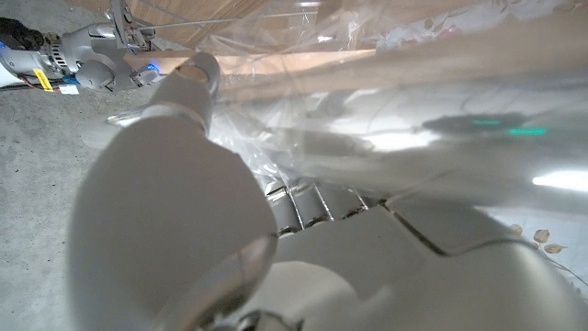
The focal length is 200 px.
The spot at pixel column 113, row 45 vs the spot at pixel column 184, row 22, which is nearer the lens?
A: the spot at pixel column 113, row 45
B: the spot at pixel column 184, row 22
A
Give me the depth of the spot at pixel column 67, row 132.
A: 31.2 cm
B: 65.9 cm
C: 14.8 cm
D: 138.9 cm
B
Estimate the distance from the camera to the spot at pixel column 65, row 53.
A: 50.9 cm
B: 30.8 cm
B
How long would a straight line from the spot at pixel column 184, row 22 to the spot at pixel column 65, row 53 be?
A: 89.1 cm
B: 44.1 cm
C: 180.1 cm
B
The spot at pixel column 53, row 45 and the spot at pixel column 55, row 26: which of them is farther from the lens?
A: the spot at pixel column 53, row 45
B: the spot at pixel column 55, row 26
B
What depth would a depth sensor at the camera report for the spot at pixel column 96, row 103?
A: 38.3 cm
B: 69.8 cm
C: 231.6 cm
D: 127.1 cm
B
